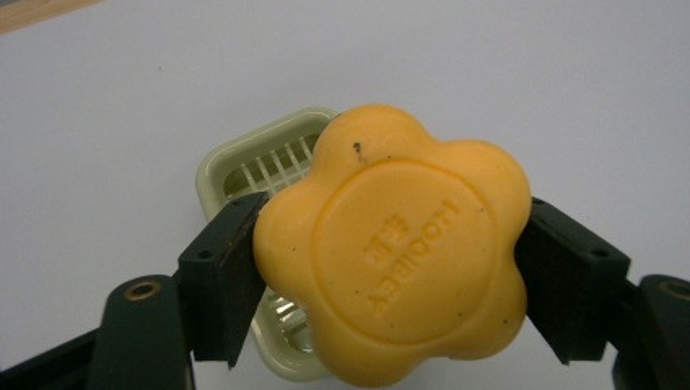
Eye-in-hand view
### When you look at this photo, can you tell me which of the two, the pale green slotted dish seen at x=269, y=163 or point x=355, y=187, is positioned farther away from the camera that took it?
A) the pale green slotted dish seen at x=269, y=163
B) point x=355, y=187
A

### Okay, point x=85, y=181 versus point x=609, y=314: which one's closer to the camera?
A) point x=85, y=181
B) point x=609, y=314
B

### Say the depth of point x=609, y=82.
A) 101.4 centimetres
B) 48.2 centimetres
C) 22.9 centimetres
C

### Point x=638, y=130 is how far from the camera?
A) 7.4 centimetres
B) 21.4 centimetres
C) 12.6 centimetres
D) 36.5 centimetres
B

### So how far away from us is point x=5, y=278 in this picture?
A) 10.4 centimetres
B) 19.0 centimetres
B

